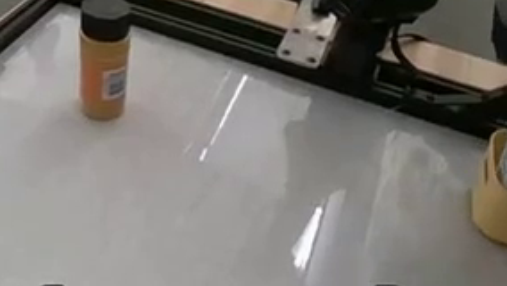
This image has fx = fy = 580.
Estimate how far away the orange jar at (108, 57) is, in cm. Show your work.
Real span ≈ 4.3 cm
Opposite edges: (81, 57), (127, 57)
Apparent span = 127 - 81 = 46 px
Depth = focal length · real span / apparent span = 580 · 4.3 / 46 = 54.2 cm
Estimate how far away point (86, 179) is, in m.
0.53
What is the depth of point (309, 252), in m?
0.50
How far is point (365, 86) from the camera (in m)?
0.65
